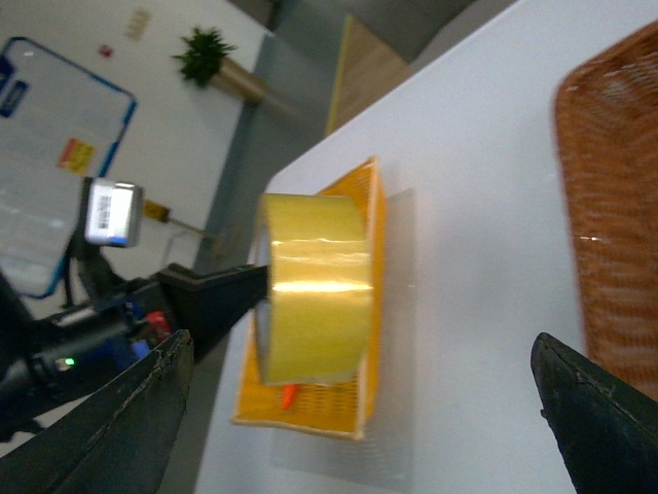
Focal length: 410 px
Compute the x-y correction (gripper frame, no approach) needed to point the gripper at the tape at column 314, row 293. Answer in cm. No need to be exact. It's 2 cm to the left and 5 cm down.
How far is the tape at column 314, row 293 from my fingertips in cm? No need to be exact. It measures 10 cm.
